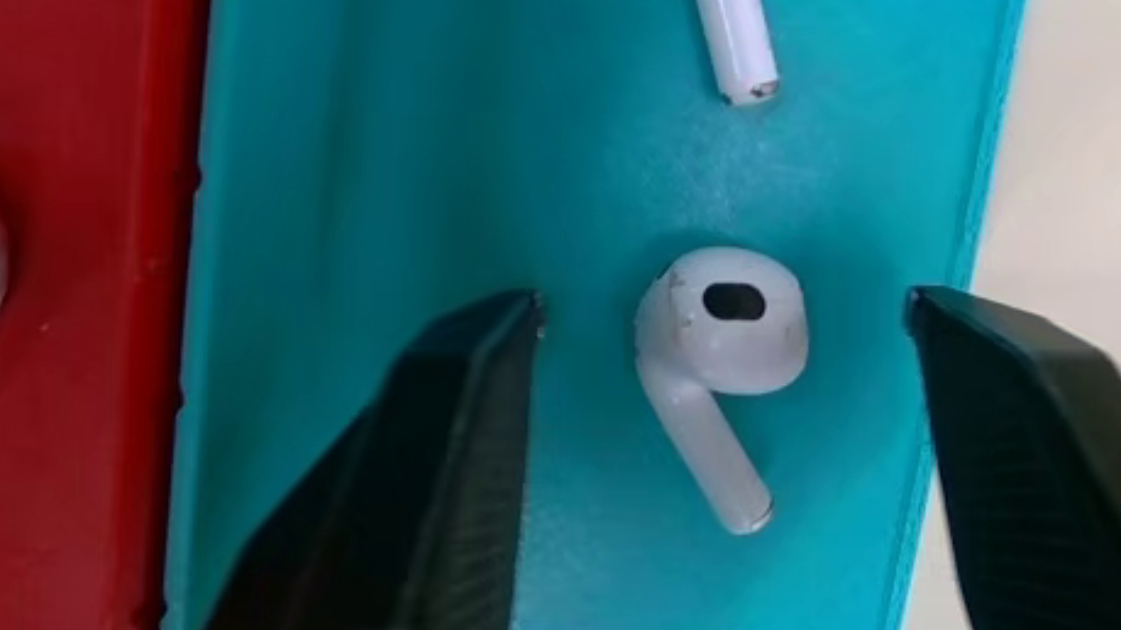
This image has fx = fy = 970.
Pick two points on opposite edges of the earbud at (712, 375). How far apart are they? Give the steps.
True span ≈ 2.6 cm
Opposite edges: (690, 471), (742, 250)
Apparent span = √((742 - 690)² + (471 - 250)²) = 227 px
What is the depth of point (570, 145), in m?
0.11
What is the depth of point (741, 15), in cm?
10.3
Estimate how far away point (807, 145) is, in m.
0.11
